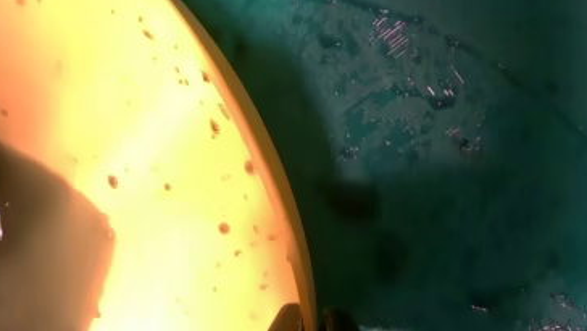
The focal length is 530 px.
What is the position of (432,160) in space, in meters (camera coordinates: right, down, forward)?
(0.024, -0.001, 0.089)

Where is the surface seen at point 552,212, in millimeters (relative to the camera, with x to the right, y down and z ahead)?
(42, 8, 84)

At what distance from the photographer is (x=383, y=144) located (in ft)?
0.299

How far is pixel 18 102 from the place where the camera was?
0.398 ft

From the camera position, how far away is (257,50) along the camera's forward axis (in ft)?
0.312

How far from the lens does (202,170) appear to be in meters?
0.107

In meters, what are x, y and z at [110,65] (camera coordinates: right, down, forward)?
(-0.038, -0.021, 0.110)

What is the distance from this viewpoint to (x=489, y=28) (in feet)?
0.262

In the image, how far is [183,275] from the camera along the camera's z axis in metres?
0.116

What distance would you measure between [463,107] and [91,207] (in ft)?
0.279

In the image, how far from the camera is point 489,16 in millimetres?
79

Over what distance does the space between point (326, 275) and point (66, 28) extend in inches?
2.95

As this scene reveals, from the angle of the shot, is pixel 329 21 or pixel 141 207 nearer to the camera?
pixel 329 21

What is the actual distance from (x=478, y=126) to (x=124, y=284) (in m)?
0.086

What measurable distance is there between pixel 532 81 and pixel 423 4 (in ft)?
0.069

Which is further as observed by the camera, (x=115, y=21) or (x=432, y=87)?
(x=115, y=21)

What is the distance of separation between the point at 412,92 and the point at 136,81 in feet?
0.186

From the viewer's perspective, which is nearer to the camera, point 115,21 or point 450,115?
point 450,115

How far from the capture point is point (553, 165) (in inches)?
3.22

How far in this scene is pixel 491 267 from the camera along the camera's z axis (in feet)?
0.296
